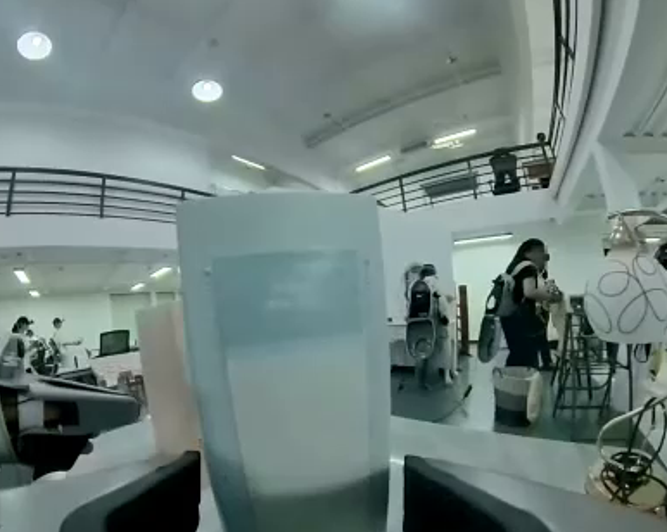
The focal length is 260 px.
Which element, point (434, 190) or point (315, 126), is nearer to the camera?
point (434, 190)

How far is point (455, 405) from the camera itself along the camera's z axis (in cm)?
223.5

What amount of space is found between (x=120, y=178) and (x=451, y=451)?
557.6cm

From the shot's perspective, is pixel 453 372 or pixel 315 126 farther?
pixel 315 126

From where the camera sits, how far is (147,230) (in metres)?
4.072

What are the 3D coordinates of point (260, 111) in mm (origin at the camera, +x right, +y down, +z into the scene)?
(-1692, -3909, 6154)

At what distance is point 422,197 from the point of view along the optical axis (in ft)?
17.753

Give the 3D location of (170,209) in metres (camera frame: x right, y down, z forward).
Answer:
(-3.108, -1.228, 4.593)

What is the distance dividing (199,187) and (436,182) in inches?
193.48

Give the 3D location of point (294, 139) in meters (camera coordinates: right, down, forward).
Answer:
(-1.088, -3.881, 7.807)

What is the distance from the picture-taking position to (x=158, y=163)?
4.591 metres

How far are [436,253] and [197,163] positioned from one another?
520.7cm

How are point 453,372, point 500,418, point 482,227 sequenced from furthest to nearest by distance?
point 482,227 > point 453,372 > point 500,418

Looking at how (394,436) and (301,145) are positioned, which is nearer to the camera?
(394,436)

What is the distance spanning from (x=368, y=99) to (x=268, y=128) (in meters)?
2.677

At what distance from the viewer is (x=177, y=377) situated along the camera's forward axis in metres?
0.347

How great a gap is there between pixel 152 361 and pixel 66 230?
4.589 metres

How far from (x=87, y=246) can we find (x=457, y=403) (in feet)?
18.116

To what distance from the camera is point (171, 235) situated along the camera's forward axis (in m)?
4.427

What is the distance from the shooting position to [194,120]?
17.756 ft

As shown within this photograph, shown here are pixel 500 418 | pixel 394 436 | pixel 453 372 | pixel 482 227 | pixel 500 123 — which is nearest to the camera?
pixel 394 436

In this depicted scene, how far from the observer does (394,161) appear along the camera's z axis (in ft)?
27.399

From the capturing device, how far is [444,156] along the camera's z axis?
25.571 feet
